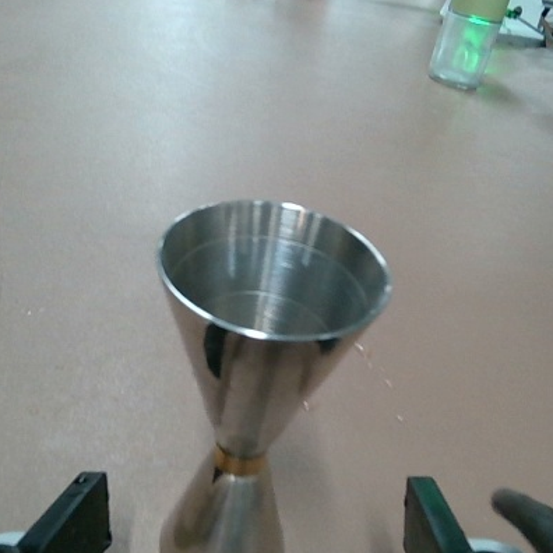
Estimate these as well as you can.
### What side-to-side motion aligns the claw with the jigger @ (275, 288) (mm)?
right by 7

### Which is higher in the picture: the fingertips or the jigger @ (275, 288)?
the jigger @ (275, 288)

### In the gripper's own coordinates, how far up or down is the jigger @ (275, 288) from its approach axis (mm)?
up by 68

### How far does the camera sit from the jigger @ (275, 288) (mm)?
135

